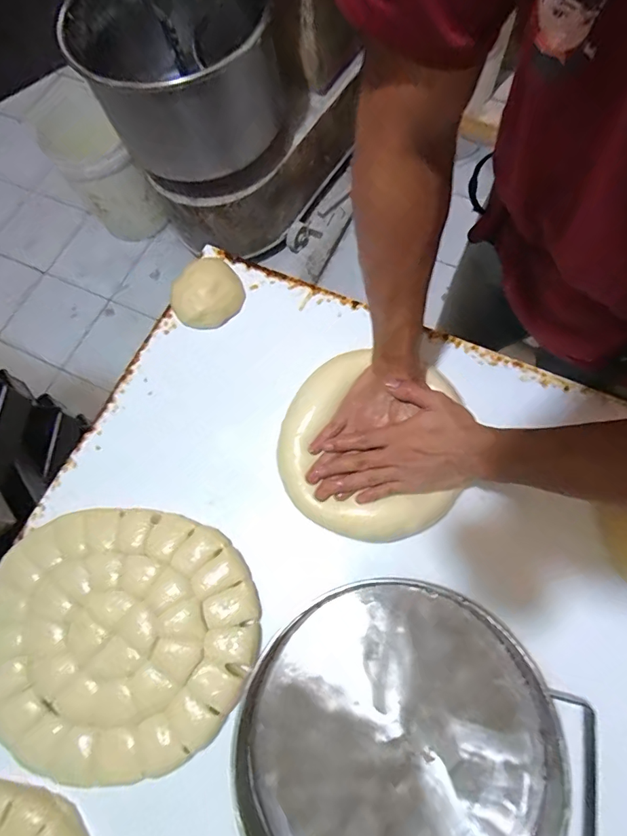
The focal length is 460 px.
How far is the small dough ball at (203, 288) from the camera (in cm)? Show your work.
Edge pixels: (170, 294), (245, 294)
Actual size ≈ 11.0 cm
Size in the image = 245 − 170 = 75 px
Depth = focal length × actual size / size in the image = 460 × 11.0 / 75 = 67.5 cm
